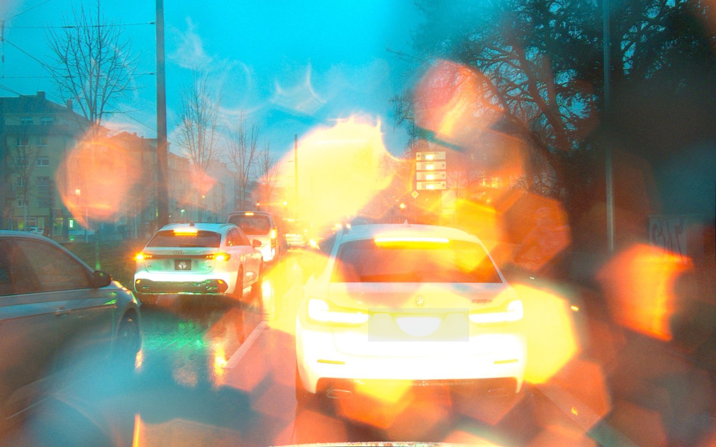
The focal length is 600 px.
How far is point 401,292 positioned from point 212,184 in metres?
6.99

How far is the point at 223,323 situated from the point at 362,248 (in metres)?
6.70

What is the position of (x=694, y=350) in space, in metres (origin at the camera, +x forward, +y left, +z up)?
(6.90, -3.79, -1.43)

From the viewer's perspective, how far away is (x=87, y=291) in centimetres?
487

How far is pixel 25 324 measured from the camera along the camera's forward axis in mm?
3834

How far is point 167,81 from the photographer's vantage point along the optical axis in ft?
62.3

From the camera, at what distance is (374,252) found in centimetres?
424

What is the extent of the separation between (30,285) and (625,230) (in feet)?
41.7

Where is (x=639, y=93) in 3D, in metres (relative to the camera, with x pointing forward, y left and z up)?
(13.90, -6.36, 2.78)

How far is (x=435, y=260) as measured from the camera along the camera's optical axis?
14.0 ft

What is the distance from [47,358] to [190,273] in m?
6.39

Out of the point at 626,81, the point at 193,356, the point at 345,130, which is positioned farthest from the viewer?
the point at 345,130

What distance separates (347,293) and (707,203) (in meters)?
11.6

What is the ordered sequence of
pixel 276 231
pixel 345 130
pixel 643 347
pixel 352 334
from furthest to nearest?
pixel 345 130 > pixel 276 231 > pixel 643 347 > pixel 352 334

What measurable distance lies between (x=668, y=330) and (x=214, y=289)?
23.9ft

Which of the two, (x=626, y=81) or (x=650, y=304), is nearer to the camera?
(x=650, y=304)

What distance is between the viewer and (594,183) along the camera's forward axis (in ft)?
51.4

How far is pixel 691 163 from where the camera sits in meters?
9.10

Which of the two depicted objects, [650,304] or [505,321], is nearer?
[505,321]

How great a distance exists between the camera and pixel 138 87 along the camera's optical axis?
1430 cm

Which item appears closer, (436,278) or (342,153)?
(436,278)

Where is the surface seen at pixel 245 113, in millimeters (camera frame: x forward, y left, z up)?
(34092, 6693, 5774)

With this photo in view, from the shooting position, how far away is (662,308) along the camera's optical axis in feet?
30.0
